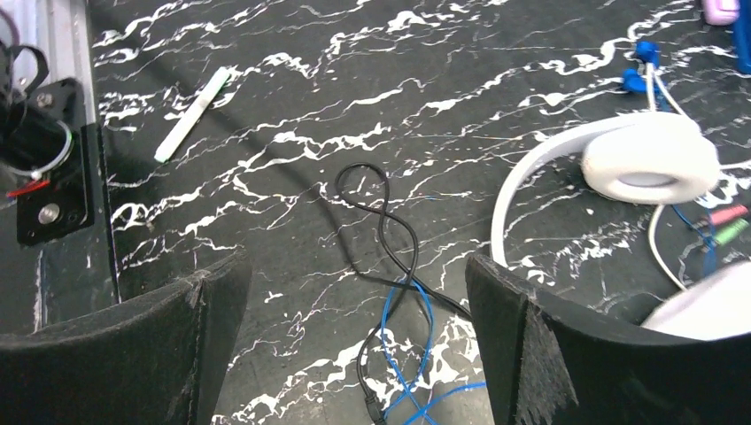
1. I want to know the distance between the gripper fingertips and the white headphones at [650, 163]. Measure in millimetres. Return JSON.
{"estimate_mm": 246}
